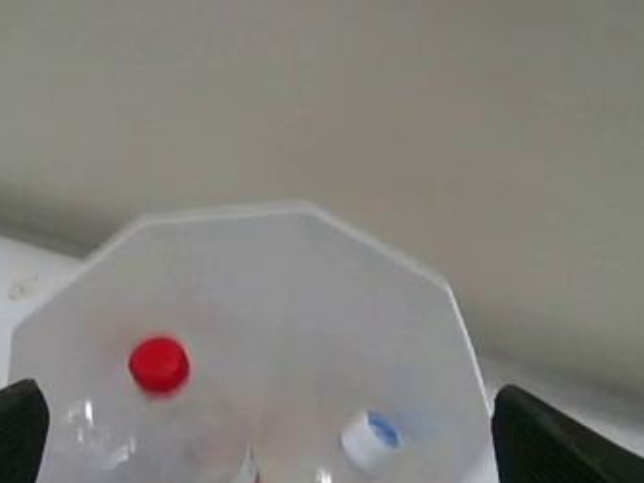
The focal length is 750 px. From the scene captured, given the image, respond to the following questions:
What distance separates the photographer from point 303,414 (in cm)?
47.3

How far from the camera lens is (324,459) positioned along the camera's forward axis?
0.477 m

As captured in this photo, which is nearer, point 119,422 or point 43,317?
point 43,317

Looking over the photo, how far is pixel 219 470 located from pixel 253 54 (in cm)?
28.0

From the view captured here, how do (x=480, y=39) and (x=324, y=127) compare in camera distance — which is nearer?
(x=480, y=39)

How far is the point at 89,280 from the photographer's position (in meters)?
0.373

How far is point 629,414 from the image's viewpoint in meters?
0.647

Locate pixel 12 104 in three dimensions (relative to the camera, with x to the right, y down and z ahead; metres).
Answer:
(-0.265, -0.116, 0.645)

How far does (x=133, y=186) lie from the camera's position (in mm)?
673

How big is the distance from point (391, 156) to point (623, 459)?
0.462 metres

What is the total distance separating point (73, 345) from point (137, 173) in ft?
0.992

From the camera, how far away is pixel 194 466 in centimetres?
42.9

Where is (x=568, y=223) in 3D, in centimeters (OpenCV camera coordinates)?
(17.7, -1.2, 55.0)

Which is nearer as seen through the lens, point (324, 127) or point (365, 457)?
point (365, 457)

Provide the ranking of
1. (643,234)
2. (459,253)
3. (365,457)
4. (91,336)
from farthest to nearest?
1. (459,253)
2. (643,234)
3. (365,457)
4. (91,336)

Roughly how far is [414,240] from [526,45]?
0.639 ft

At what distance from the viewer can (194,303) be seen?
42.1cm

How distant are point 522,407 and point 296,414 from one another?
1.176ft

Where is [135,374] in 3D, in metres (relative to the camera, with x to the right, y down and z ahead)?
(-0.100, 0.071, 0.395)

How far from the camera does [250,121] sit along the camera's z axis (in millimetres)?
575

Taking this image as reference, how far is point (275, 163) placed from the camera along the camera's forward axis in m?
0.598

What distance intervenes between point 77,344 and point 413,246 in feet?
1.026

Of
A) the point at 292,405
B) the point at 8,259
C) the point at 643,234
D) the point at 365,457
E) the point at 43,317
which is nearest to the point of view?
the point at 43,317
